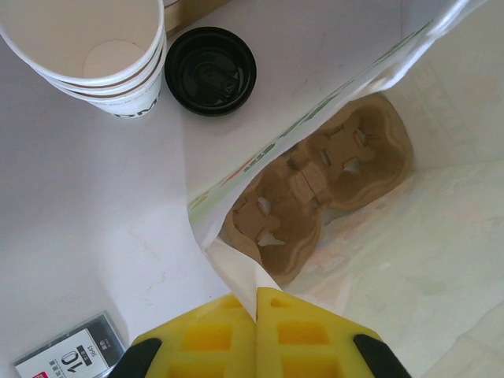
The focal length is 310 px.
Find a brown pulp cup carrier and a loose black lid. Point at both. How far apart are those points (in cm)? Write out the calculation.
Brown pulp cup carrier: pixel (315, 189), depth ≈ 30.8 cm
Loose black lid: pixel (211, 71), depth ≈ 32.0 cm
Offset in the image plane ≈ 16.1 cm
Depth offset = 32.0 - 30.8 = 1.2 cm
Total distance = sqrt(offset in the image plane^2 + depth offset^2) = sqrt(16.1^2 + 1.2^2) = 16.1 cm
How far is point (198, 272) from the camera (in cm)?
32.6
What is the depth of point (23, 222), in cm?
29.0
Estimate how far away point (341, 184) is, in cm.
32.6
